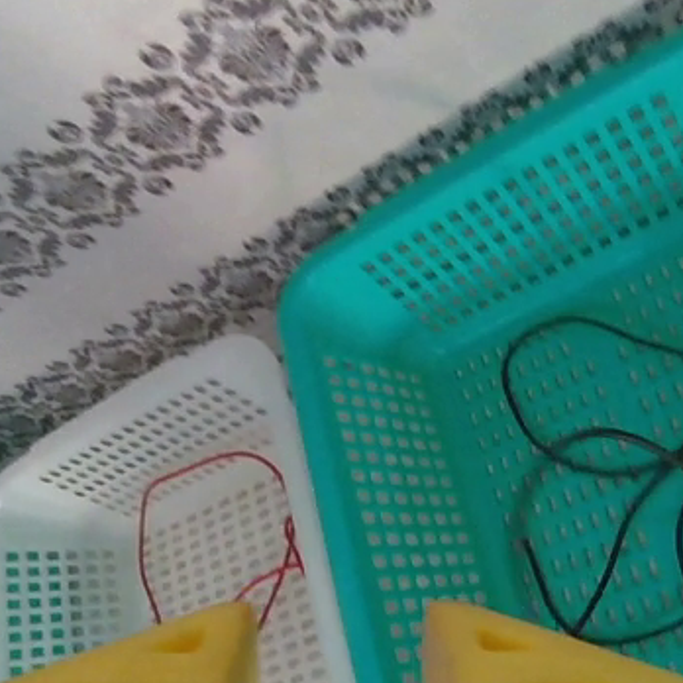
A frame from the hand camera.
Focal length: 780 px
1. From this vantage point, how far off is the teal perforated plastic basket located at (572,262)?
Somewhere near 0.420 m.
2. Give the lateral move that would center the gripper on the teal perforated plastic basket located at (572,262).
Close to 0.129 m to the right.
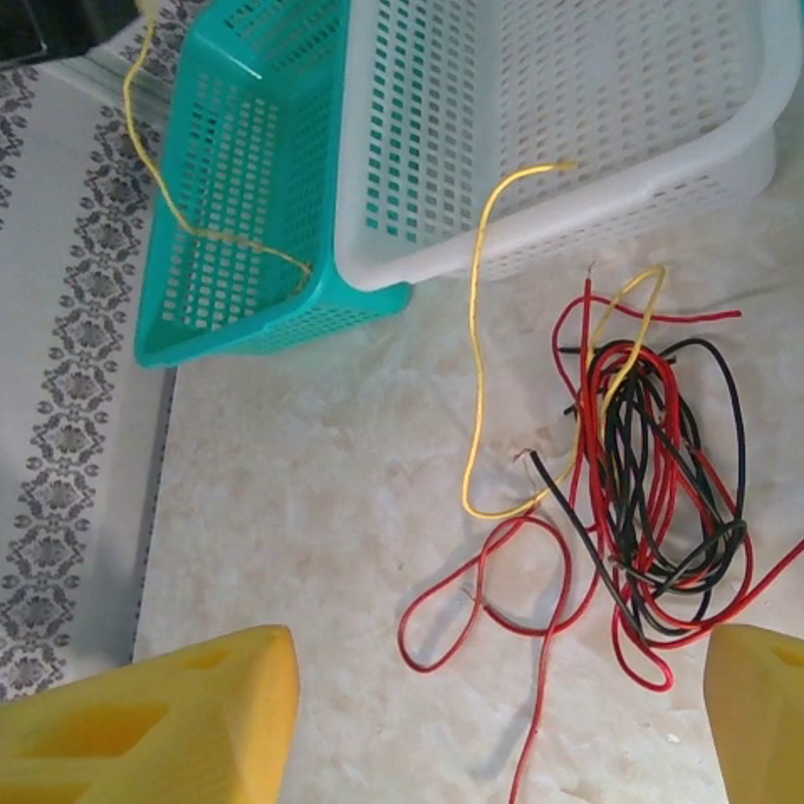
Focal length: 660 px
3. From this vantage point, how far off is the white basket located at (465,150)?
Somewhere near 0.463 m.
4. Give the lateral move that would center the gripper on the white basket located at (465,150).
Close to 0.021 m to the left.
